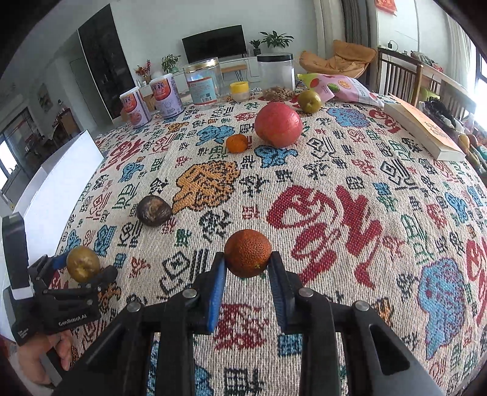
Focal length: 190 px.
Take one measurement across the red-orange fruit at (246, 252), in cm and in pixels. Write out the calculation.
True span ≈ 3.1 cm
Endpoints: (238, 276), (254, 230)
Span in the image = √((254 − 238)² + (276 − 230)²) = 49 px
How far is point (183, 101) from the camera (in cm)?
49.4
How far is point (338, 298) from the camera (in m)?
0.128
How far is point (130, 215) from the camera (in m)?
0.225
